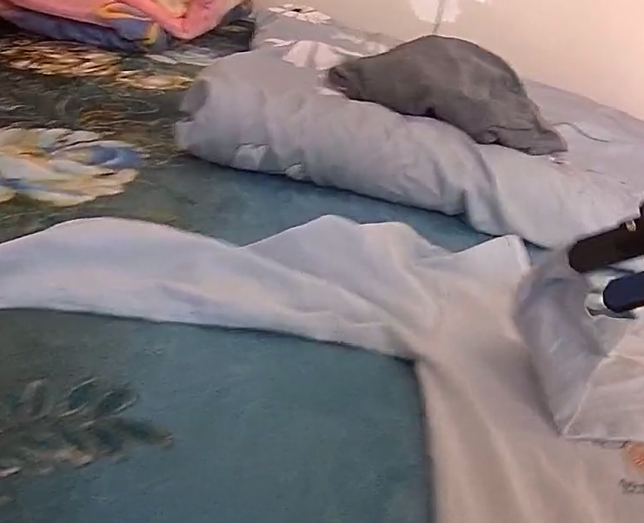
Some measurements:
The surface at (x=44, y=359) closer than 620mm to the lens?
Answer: Yes
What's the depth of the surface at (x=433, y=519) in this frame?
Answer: Around 253mm
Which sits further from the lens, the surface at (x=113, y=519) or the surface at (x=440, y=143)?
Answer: The surface at (x=440, y=143)
